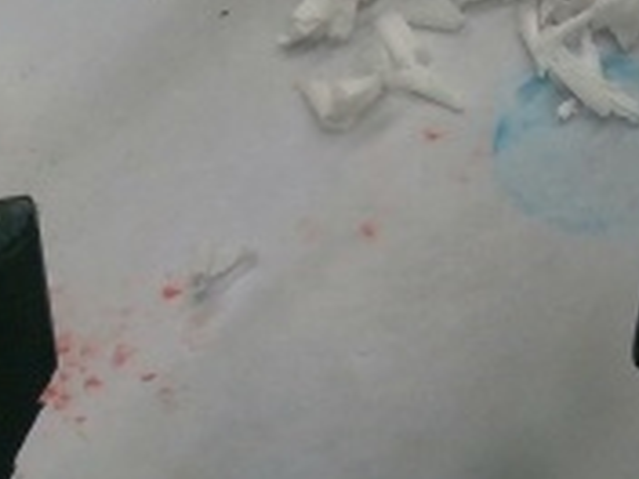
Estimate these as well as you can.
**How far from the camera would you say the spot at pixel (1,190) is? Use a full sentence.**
In camera coordinates, the spot at pixel (1,190) has a depth of 0.212 meters.

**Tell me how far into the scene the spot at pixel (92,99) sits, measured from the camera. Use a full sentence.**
From where the picture was taken, the spot at pixel (92,99) is about 0.226 meters away.

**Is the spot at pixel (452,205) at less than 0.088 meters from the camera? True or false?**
false

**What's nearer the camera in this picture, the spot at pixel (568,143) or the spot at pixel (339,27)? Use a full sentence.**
Of the spot at pixel (568,143) and the spot at pixel (339,27), the one in front from the camera's view is the spot at pixel (568,143).

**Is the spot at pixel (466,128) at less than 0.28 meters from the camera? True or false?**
true

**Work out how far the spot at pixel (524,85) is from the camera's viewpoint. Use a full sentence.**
The spot at pixel (524,85) appears at a camera distance of 0.186 meters.

